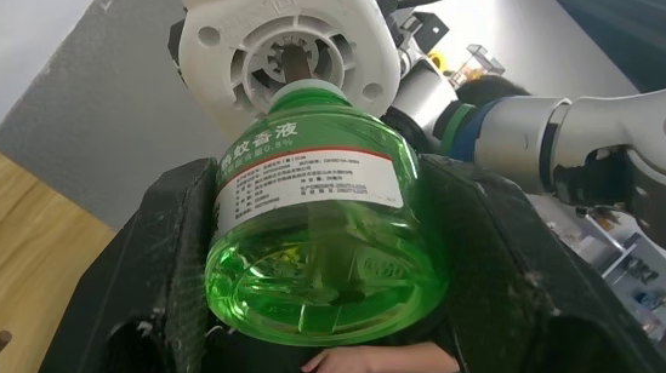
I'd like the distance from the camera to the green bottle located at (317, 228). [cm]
7.4 cm
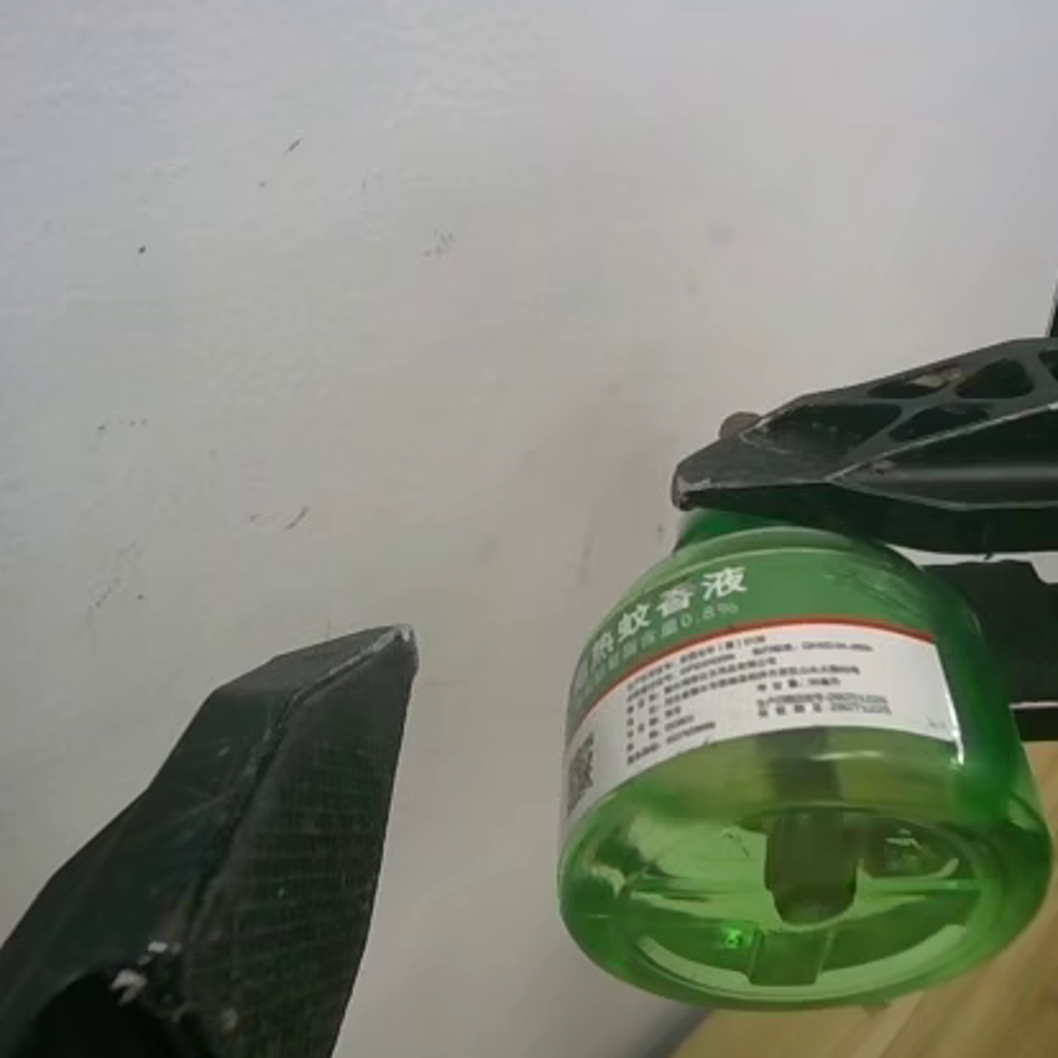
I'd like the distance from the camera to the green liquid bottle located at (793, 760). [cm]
8.5 cm
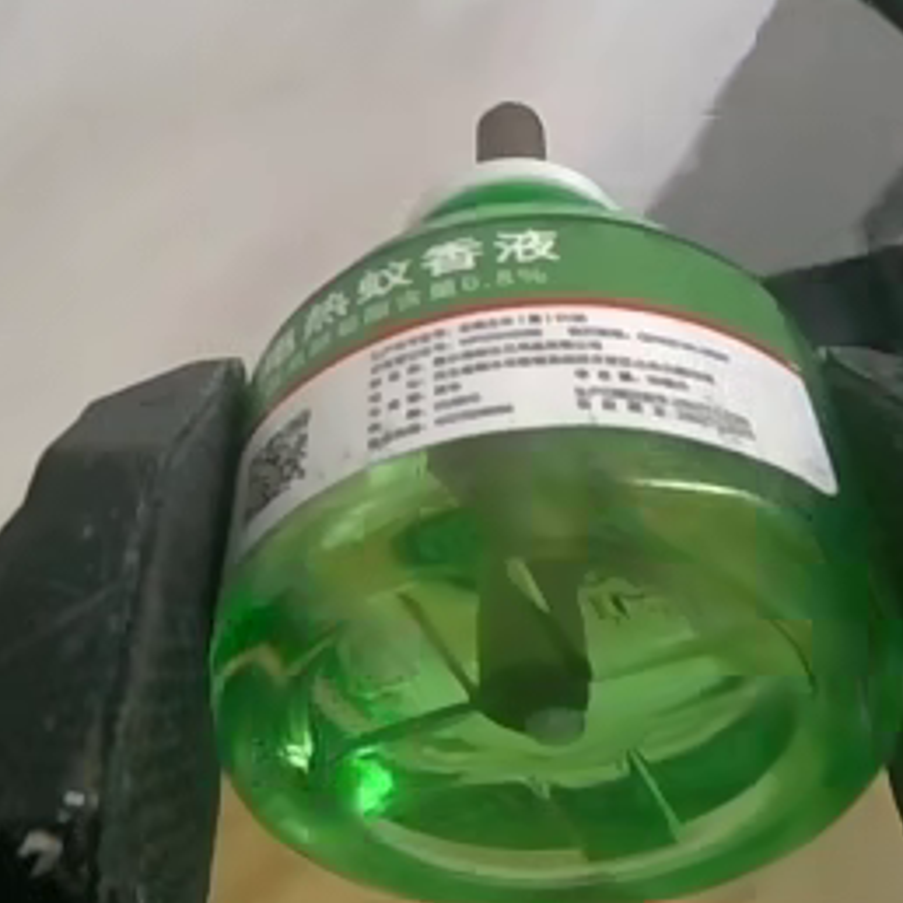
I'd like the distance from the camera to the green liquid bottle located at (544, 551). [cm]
7.8 cm
